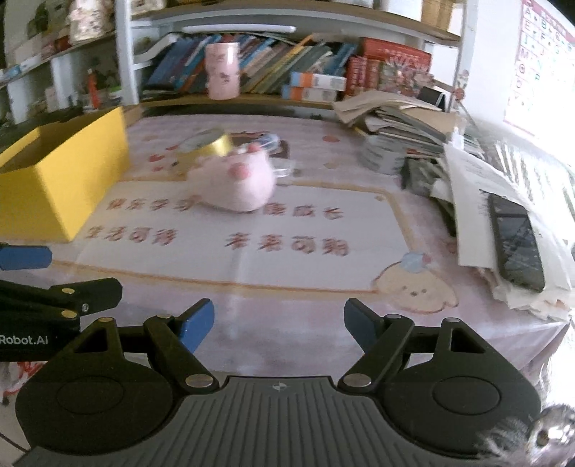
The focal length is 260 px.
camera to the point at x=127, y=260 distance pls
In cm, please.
27
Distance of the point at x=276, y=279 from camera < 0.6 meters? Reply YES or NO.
YES
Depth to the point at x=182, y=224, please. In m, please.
0.32
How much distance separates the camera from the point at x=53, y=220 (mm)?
251
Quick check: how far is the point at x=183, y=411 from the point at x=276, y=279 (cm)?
22
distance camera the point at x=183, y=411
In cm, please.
4
